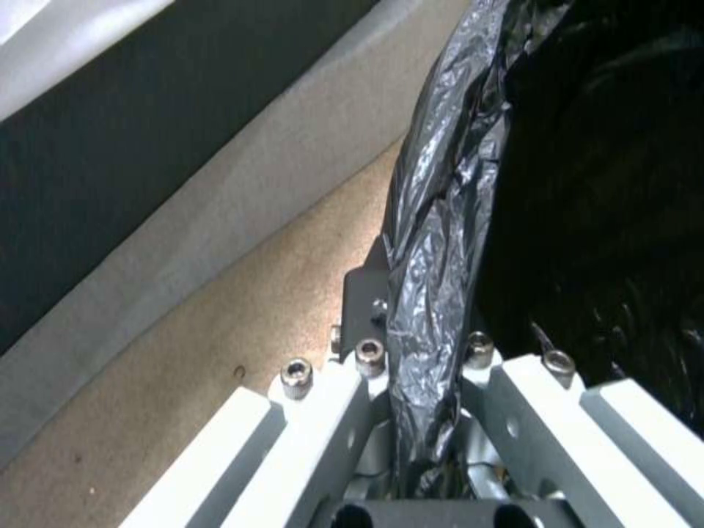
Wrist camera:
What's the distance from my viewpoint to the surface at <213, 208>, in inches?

about 18.6 in

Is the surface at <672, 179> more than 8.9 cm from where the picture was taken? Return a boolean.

true

